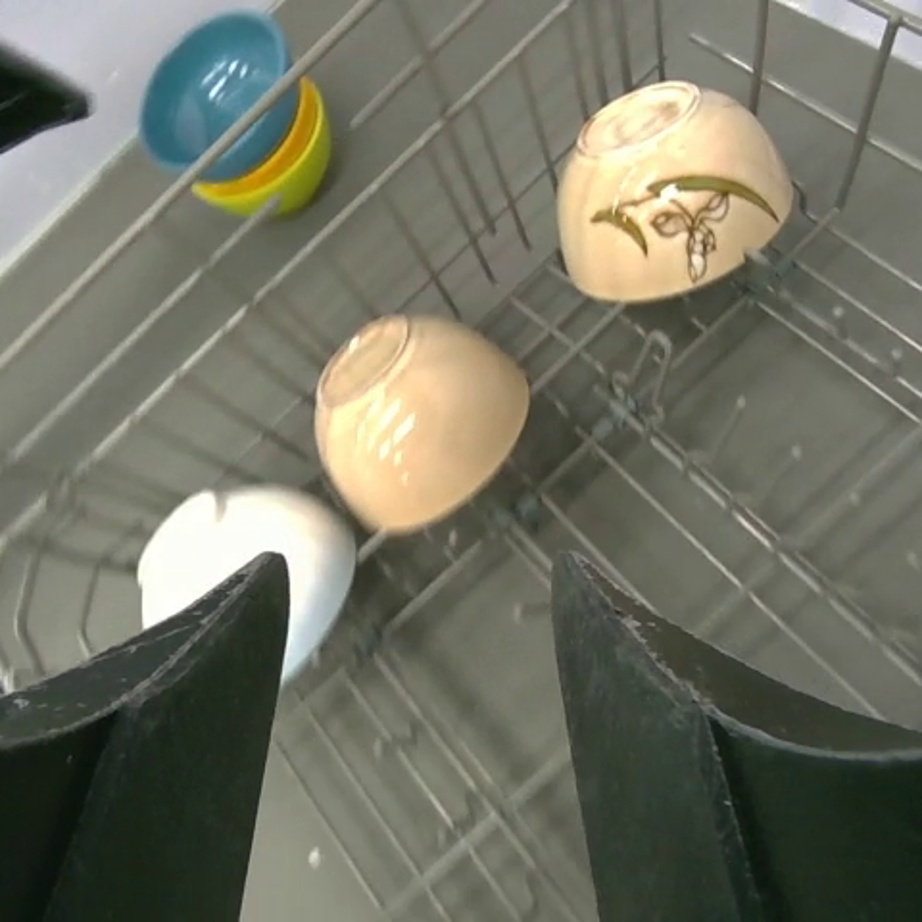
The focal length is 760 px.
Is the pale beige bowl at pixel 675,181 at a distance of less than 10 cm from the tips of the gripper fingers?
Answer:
No
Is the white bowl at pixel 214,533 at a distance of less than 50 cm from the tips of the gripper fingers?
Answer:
Yes
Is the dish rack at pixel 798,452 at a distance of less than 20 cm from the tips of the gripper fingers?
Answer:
No
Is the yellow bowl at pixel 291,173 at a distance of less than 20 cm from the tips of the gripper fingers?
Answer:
No
